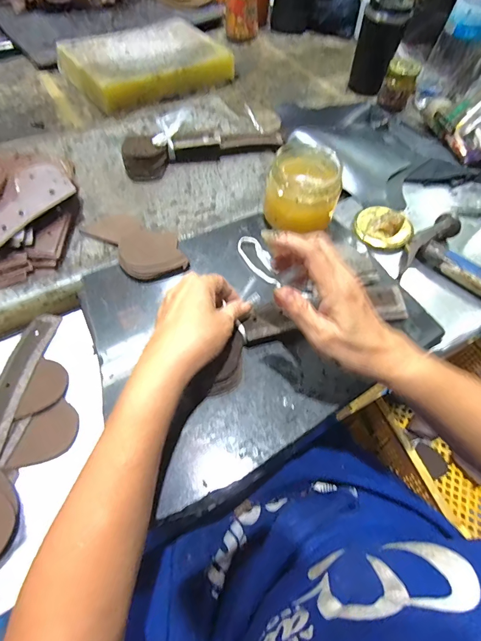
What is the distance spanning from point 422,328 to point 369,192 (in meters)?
0.27

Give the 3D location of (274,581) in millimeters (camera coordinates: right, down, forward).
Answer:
(29, 218, 293)

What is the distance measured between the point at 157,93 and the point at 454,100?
1.817 feet

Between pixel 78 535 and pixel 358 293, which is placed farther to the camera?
pixel 358 293

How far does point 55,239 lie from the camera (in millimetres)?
401

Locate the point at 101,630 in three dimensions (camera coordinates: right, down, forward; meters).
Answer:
(-0.077, 0.173, 0.196)

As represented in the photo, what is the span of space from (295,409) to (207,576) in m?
0.17

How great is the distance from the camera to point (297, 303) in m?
0.27

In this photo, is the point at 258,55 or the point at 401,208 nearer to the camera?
the point at 401,208

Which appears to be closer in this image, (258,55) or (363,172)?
(363,172)

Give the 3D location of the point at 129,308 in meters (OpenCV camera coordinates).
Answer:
(-0.118, -0.013, 0.374)

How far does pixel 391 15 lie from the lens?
2.101 feet

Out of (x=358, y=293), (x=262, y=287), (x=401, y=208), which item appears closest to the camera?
(x=358, y=293)

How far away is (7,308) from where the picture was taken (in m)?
0.38

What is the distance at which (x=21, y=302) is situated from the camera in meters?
0.38

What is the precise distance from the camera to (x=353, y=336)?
26.6 cm

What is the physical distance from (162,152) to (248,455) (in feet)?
1.36

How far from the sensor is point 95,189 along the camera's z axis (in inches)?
19.01

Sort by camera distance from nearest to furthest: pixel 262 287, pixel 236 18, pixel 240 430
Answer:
pixel 240 430 < pixel 262 287 < pixel 236 18

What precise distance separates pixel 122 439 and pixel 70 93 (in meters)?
0.73

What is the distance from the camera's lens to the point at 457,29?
60.9 cm

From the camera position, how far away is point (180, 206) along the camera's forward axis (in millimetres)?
468

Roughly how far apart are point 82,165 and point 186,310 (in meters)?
0.37
